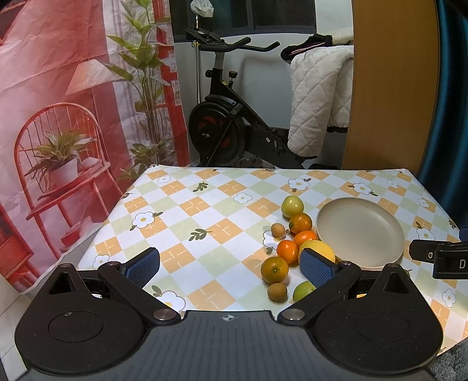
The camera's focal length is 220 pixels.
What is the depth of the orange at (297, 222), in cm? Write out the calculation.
Actual size ≈ 4.3 cm
Edges: (288, 225), (311, 220)
Size in pixels = √((311 - 288)² + (225 - 220)²) = 24 px
Distance from the camera = focal length · actual size / size in pixels = 220 · 4.3 / 24 = 39.4 cm
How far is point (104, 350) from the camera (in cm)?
3.9
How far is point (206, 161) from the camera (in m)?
1.56
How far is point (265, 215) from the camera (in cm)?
45.6
